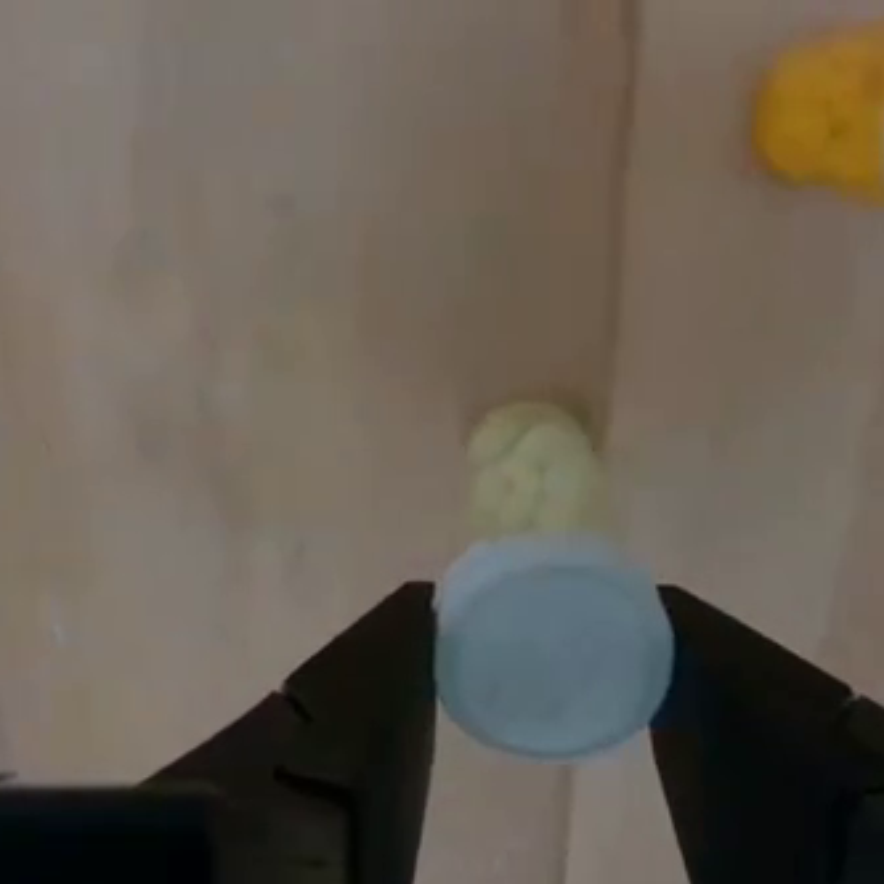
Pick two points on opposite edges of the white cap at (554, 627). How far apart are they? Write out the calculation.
Real span ≈ 2.6 cm
Opposite edges: (554, 537), (554, 757)
Span in the image = 757 − 537 = 220 px
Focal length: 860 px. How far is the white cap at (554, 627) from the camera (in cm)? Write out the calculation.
Distance from the camera = focal length × real span ÷ span in the image = 860 × 2.6 ÷ 220 = 10.2 cm
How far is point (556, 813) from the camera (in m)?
0.191
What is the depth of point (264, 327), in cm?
14.9
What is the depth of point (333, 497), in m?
0.161
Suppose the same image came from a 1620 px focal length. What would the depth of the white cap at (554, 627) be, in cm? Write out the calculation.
Distance from the camera = focal length × real span ÷ span in the image = 1620 × 2.6 ÷ 220 = 19.1 cm
